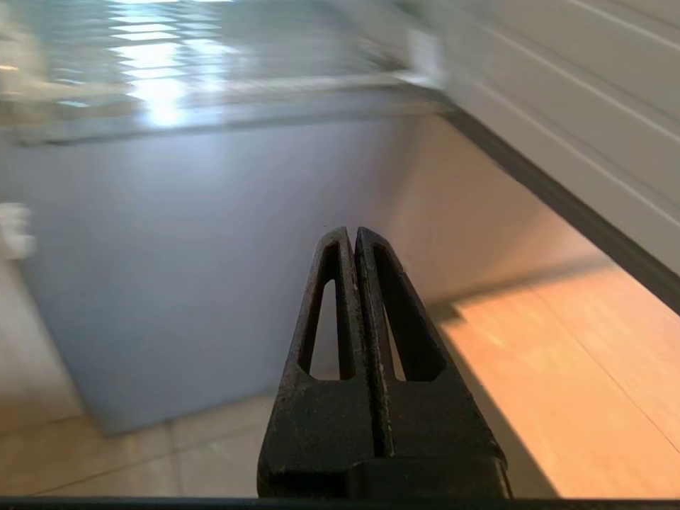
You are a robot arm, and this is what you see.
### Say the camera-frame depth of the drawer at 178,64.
approx. 0.540 m

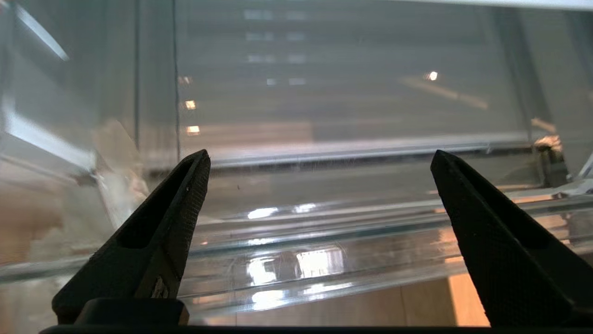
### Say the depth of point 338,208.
approx. 0.308 m

